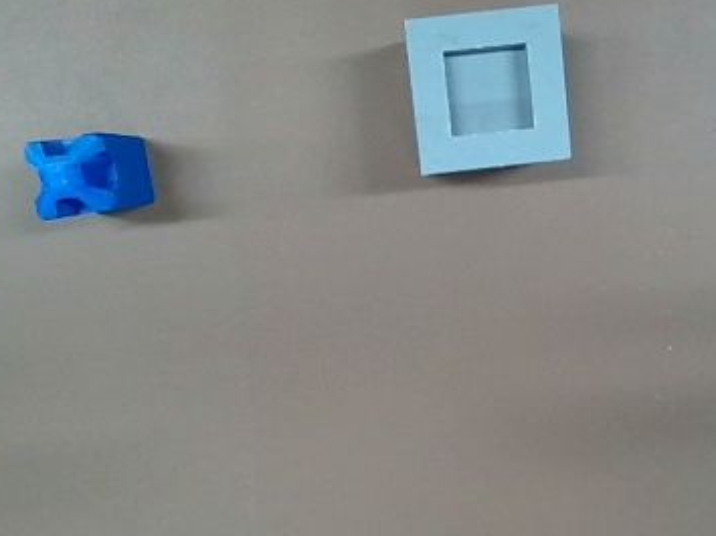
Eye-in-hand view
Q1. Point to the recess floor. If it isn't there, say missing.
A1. (490,90)

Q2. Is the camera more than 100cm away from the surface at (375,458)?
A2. No

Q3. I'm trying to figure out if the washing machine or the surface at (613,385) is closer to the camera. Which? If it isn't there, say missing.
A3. missing

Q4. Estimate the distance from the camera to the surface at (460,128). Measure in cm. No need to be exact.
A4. The scene depth at the surface at (460,128) is 47cm.

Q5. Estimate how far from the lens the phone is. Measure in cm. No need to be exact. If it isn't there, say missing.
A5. missing

